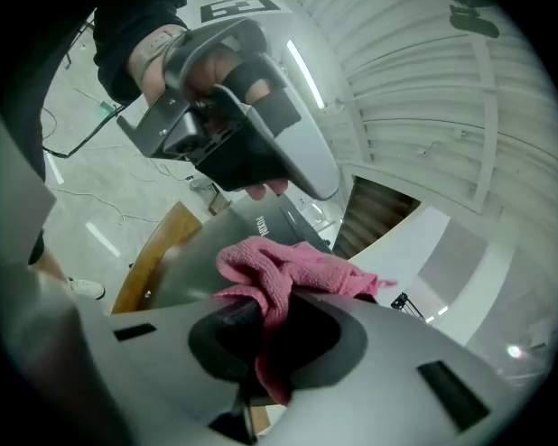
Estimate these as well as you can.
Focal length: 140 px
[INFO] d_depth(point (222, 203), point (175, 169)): 3.5 feet
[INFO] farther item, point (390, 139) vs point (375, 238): Point (375, 238)
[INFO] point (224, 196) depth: 11.4 feet
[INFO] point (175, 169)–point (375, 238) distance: 12.7 feet
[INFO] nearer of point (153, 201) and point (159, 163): Point (153, 201)
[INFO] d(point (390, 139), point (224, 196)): 12.1 feet
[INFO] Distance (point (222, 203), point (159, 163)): 5.3 feet
